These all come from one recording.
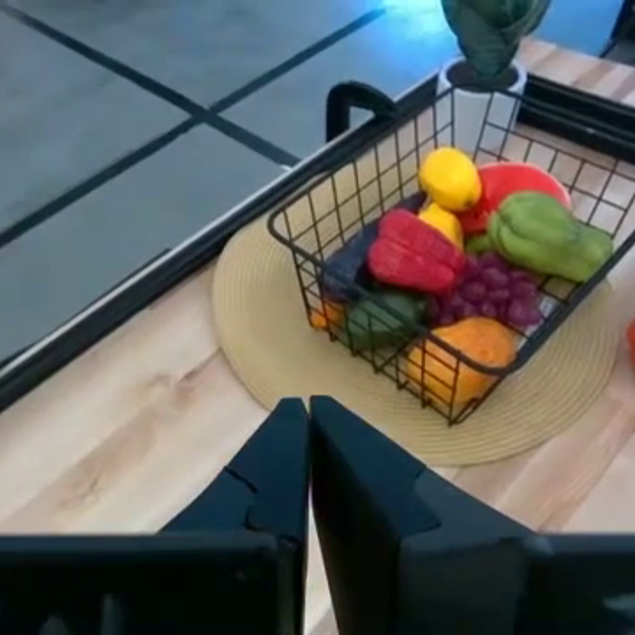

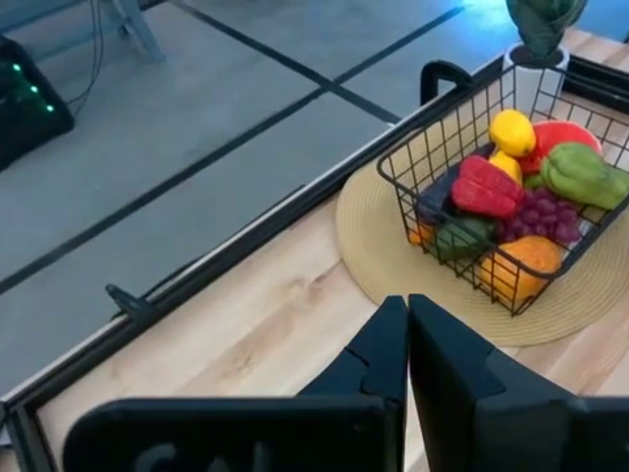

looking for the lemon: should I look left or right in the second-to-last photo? right
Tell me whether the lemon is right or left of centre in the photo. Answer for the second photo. right
